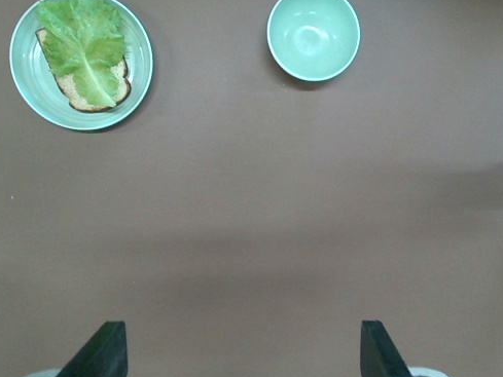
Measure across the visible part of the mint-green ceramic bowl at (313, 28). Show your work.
Physical size ≈ 13.3 cm
Edges: (267, 33), (359, 33)
Size in pixels = 359 − 267 = 92 px
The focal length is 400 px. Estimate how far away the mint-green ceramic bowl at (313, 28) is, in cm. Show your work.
Depth = focal length × physical size / size in pixels = 400 × 13.3 / 92 = 57.8 cm
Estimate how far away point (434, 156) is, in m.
0.652
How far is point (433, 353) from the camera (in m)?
0.681
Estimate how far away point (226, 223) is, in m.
0.631
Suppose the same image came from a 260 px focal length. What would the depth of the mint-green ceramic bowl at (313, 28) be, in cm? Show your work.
Depth = focal length × physical size / size in pixels = 260 × 13.3 / 92 = 37.6 cm
